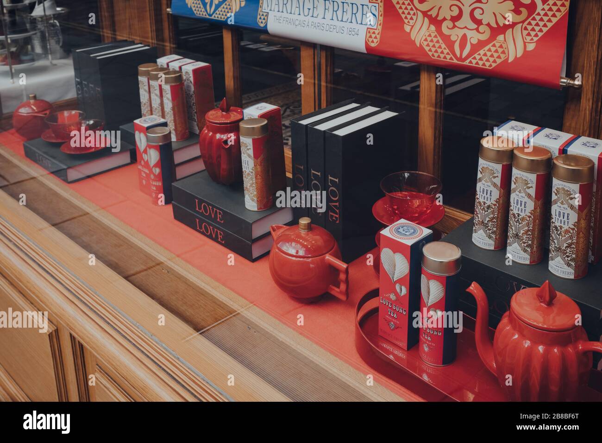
<question>What is the direct line distance between the red and gold tea canister at (440, 303) and the black book at (359, 177)?
1: 0.5 meters
2: 1.4 meters
3: 0.3 meters
4: 0.9 meters</question>
<answer>3</answer>
<question>teleop here, will the gold-capped tea tin at (571, 215) fit between the pads at 0.1 meters open?
1: Yes
2: No</question>
<answer>1</answer>
<question>How long is the black book at (359, 177), as best you can tell (meters)? A rough figure will do.</question>
<answer>0.2 meters</answer>
<question>i need the depth for the red and gold tea canister at (440, 303)
1: 1.2 meters
2: 0.6 meters
3: 0.1 meters
4: 0.3 meters</question>
<answer>1</answer>
